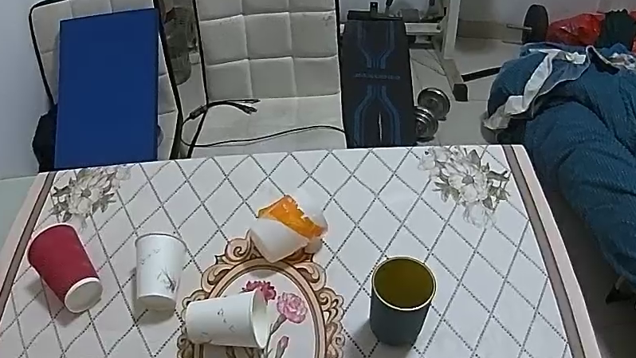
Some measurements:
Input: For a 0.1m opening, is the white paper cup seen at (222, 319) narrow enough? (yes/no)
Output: Yes.
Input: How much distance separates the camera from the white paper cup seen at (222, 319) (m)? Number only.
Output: 0.572
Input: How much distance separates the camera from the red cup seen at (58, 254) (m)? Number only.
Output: 0.629
